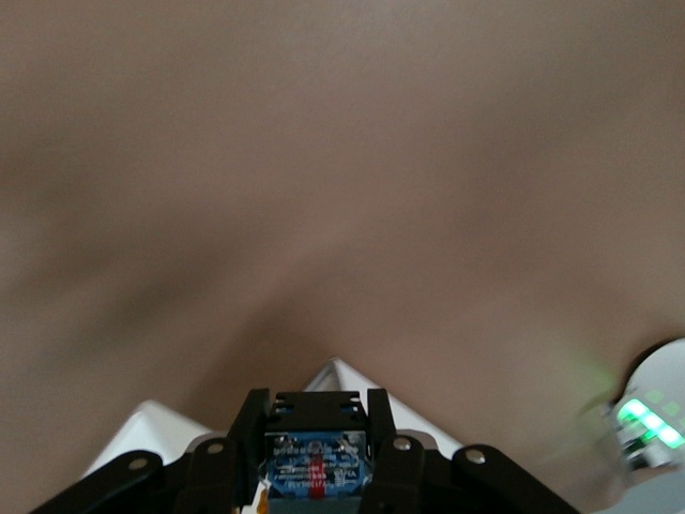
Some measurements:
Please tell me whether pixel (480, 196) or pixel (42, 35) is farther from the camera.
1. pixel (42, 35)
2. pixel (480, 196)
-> 2
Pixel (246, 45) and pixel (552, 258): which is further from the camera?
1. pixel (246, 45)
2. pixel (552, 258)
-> 2
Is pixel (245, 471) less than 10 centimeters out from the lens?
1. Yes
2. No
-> 2
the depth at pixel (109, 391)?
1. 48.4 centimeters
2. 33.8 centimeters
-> 1
